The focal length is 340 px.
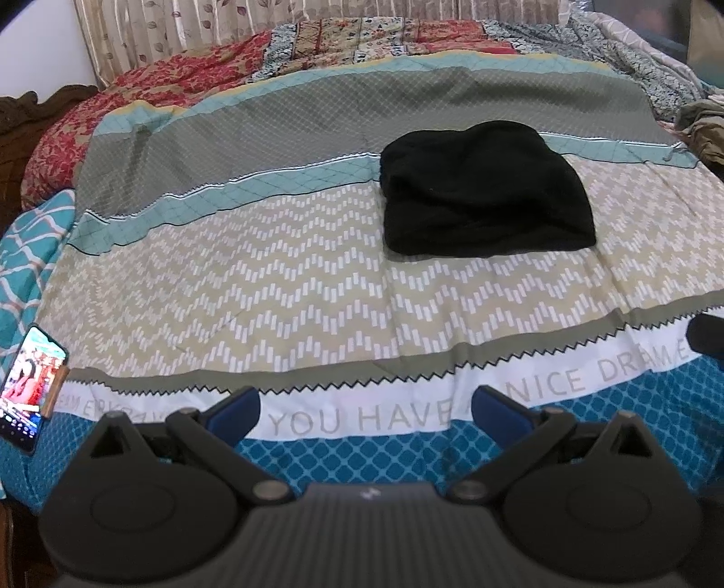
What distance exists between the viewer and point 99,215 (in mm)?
502

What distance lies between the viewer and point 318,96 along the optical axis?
1.781 feet

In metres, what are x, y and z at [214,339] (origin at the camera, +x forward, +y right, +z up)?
(0.282, -0.140, -0.025)

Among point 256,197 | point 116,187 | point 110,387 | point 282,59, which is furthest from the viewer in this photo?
point 282,59

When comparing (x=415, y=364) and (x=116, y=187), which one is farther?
(x=116, y=187)

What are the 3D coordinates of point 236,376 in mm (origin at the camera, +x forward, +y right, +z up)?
(256, -108, -54)

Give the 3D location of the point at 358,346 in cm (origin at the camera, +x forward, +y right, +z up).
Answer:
(25.9, -0.9, -2.7)

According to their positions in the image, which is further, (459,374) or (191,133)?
(191,133)

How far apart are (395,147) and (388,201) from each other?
0.206 ft

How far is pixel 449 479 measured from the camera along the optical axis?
0.179 meters

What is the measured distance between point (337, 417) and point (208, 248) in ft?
0.928

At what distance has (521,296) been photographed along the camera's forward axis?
25.8cm

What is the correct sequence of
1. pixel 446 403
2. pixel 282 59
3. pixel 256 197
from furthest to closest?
pixel 282 59
pixel 256 197
pixel 446 403

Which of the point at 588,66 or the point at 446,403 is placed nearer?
the point at 446,403

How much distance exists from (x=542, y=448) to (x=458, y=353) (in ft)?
0.544

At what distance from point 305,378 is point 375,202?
0.232m

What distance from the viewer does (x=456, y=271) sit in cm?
28.9

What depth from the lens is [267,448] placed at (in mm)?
214

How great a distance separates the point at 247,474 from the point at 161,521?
0.023 metres

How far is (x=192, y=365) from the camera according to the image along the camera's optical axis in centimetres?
26.6

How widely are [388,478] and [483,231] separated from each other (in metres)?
0.225

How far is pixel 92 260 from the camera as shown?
0.456 m

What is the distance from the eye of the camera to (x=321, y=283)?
1.016 ft
